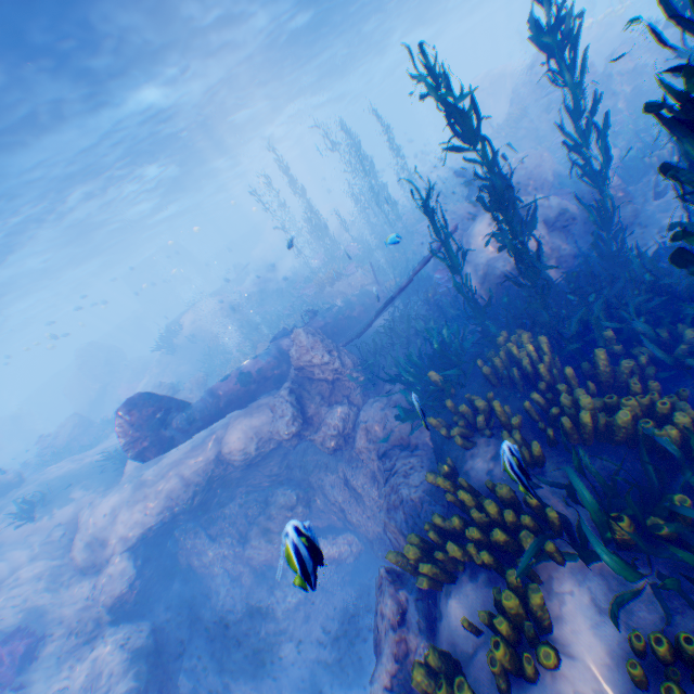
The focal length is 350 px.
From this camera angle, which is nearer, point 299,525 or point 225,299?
point 299,525

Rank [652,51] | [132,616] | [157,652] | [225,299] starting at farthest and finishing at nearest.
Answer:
[225,299] → [652,51] → [132,616] → [157,652]

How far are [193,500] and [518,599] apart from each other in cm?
1063

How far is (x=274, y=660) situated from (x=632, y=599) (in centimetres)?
1264

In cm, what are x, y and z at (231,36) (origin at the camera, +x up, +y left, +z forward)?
(1426, 530, 1592)

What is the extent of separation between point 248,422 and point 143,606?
6.84 meters

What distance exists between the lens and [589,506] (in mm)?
3473

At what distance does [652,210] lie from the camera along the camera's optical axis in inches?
389

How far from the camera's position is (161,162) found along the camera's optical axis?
80.7 feet

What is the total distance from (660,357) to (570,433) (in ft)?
5.46

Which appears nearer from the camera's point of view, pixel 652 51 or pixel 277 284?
pixel 652 51

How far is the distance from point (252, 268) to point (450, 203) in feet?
121

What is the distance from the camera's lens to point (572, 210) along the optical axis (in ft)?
30.6

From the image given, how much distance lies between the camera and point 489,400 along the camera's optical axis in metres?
5.88

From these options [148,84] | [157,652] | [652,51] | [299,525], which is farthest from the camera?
[148,84]

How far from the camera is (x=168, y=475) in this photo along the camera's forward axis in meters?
11.4

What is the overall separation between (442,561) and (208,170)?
39.6m

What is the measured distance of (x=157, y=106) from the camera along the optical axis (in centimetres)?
1748

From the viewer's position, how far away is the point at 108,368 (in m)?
32.1

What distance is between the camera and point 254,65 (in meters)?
20.0

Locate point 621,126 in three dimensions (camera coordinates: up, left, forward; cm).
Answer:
(843, -1050, 1325)

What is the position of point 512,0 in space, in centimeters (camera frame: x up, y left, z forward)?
(5750, -2745, 5759)

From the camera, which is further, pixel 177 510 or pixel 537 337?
pixel 177 510
